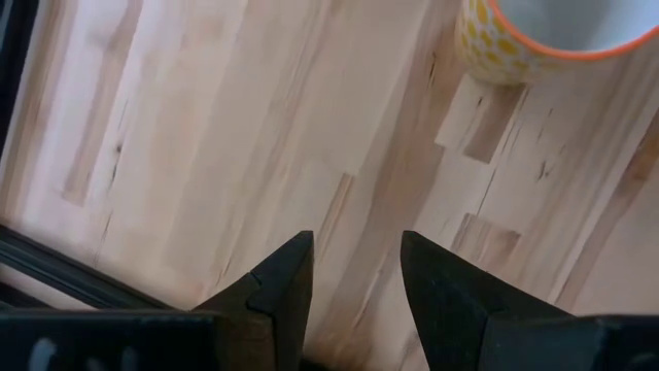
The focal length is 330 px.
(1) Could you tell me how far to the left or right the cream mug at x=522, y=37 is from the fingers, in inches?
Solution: Close to 2.9 inches right.
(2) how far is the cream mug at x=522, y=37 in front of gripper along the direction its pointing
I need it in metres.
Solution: 0.062 metres or so.
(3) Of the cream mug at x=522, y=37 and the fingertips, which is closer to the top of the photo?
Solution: The cream mug at x=522, y=37 is nearer the top of the photo than the fingertips.
